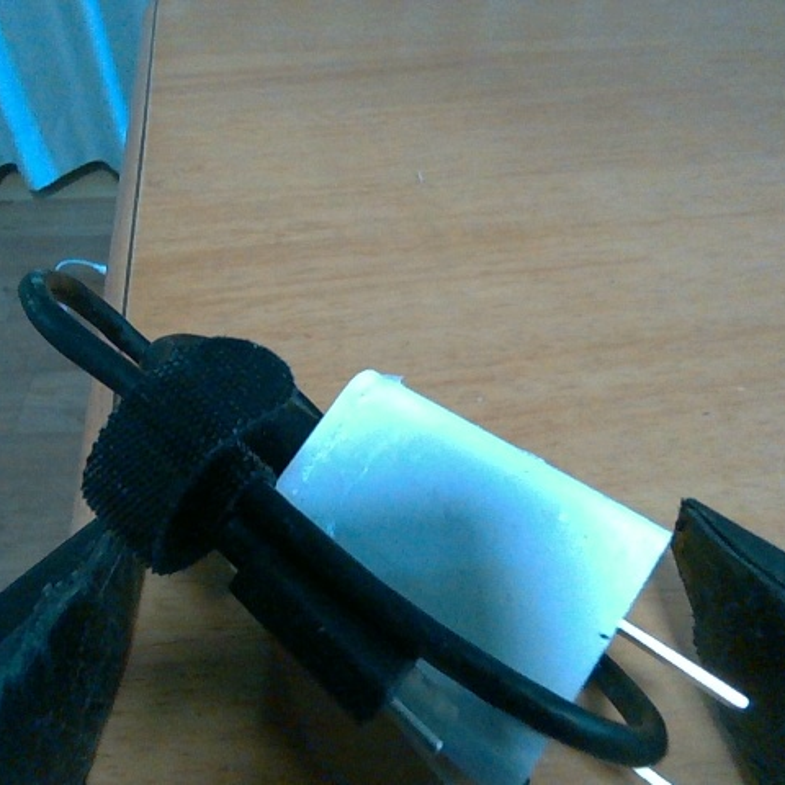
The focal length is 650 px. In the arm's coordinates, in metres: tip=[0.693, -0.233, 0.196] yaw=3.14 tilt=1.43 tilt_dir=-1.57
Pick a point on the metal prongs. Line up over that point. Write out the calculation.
Metal prongs: pixel (697, 679)
Spot straight below the gripper: (391, 539)
Error right in the picture ≈ 0.039 m
Error up in the picture ≈ -0.022 m
Picture right, in the arm's axes = (cos(yaw), sin(yaw)) = (cos(3.14), sin(3.14)) = (-1.000, 0.002)
Picture up, in the arm's axes = (-sin(yaw), cos(yaw)) = (-0.002, -1.000)
Move = error right * picture right + error up * picture up = 0.039 * (-1.000, 0.002) + (-0.022) * (-0.002, -1.000) = (-0.039, 0.022) m
Goal = tip + move = (0.693, -0.233) + (-0.039, 0.022) = (0.654, -0.211) m
Length of the move = sqrt((-0.039)^2 + 0.022^2) = 0.045 m
Lined up to begin with (within 0.02 m)? 0.045 >= 0.02, so no
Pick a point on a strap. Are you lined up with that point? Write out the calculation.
Strap: pixel (179, 450)
Spot straight below the gripper: (391, 539)
Error right in the picture ≈ -0.026 m
Error up in the picture ≈ -0.016 m (measured parallel to the ground, though from here the point appears above the landing spot)
Picture right, in the arm's axes = (cos(yaw), sin(yaw)) = (cos(3.14), sin(3.14)) = (-1.000, 0.002)
Picture up, in the arm's axes = (-sin(yaw), cos(yaw)) = (-0.002, -1.000)
Move = error right * picture right + error up * picture up = -0.026 * (-1.000, 0.002) + (-0.016) * (-0.002, -1.000) = (0.026, 0.016) m
Goal = tip + move = (0.693, -0.233) + (0.026, 0.016) = (0.719, -0.217) m
Length of the move = sqrt(0.026^2 + 0.016^2) = 0.031 m
Lined up (within 0.02 m)? 0.031 >= 0.02, so no
